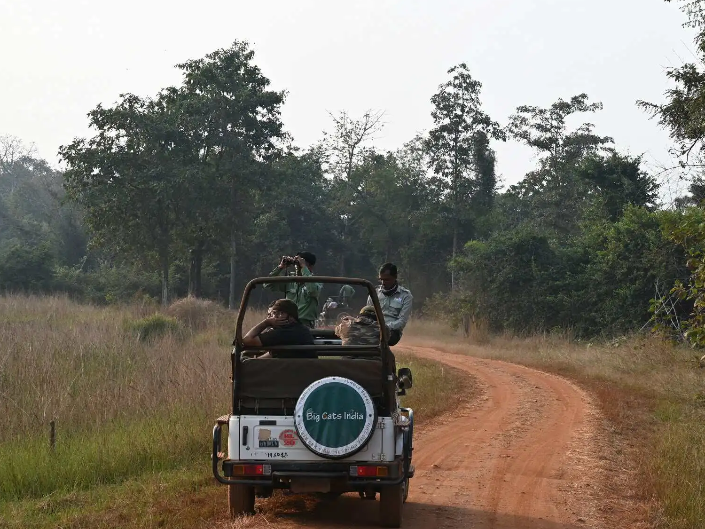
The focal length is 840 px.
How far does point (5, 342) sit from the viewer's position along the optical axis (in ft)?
43.6

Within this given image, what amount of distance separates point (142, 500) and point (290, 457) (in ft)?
5.78

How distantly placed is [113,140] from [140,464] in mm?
25822

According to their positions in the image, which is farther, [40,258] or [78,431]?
[40,258]

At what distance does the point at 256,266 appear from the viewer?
4304 cm

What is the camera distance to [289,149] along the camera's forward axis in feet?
115

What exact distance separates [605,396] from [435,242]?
32550 mm

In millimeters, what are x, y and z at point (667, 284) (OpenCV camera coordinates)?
(8729, 545, 23682)

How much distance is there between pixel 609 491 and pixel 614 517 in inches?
35.2

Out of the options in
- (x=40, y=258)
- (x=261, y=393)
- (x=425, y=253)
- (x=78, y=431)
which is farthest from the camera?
(x=425, y=253)

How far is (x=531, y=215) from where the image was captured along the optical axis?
152 feet

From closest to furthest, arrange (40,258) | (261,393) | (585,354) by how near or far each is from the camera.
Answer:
(261,393) → (585,354) → (40,258)

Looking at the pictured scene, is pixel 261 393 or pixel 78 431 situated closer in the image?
pixel 261 393

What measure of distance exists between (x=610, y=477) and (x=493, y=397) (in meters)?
5.74

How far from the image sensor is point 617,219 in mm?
31301

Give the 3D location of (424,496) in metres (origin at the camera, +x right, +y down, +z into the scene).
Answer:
(0.62, 2.00, 7.31)

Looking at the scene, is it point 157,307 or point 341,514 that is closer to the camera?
point 341,514

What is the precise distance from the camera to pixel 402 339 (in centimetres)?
3108

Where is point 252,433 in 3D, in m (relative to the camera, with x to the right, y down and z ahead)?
(-0.71, 1.19, 5.95)

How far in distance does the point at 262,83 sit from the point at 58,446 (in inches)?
1037

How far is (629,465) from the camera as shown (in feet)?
29.5

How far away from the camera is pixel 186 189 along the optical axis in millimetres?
32401

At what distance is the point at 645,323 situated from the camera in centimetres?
2339
